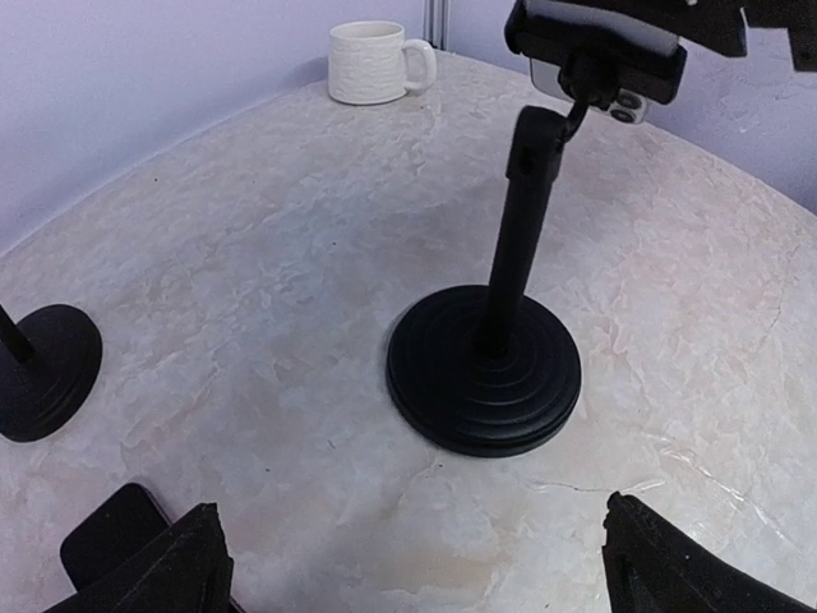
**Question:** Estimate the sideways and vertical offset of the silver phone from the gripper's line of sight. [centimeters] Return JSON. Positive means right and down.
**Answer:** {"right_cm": 7.8, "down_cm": -9.0}

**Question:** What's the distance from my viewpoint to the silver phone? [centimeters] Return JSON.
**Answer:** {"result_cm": 13.7}

